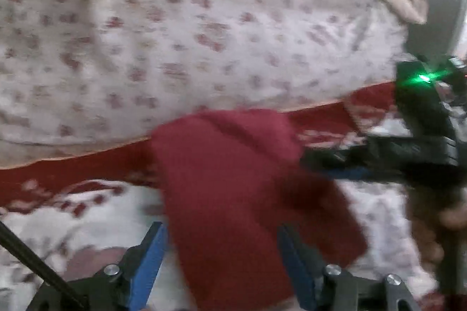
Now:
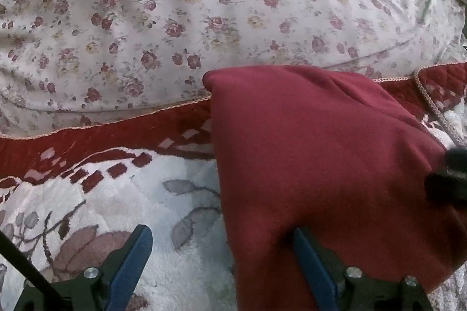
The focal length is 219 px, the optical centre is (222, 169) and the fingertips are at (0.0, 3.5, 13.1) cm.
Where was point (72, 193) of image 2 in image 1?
[64, 220]
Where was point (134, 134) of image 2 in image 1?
[106, 167]
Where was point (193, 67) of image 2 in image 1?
[152, 108]
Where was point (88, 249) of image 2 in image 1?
[91, 264]
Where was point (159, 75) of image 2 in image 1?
[123, 114]
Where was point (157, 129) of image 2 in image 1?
[125, 162]
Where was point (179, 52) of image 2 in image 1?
[139, 95]
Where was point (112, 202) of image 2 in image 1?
[101, 225]
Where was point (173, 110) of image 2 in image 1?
[135, 145]
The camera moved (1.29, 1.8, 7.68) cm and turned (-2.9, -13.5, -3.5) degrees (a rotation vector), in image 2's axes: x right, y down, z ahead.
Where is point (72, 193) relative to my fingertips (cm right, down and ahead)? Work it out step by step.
Same point in image 1: (64, 220)
Lens distortion: too large to triangulate
Depth: about 20.4 cm
Right of the camera: about -17.0 cm
Down from the camera: about 2.8 cm
From the fingertips = (right, down, depth) - fingertips = (-17.0, 2.8, 20.4) - (0.0, 3.5, 13.1) = (-17.0, -0.7, 7.3) cm
Would the fingertips close on that exact spot? no
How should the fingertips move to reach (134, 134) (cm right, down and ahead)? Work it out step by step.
Same point in image 1: (106, 167)
Lens distortion: too large to triangulate
Depth: about 27.8 cm
Right of the camera: about -12.0 cm
Down from the camera: about -4.7 cm
From the fingertips = (right, down, depth) - fingertips = (-12.0, -4.7, 27.8) - (0.0, 3.5, 13.1) = (-12.0, -8.2, 14.7) cm
Would the fingertips close on that exact spot? no
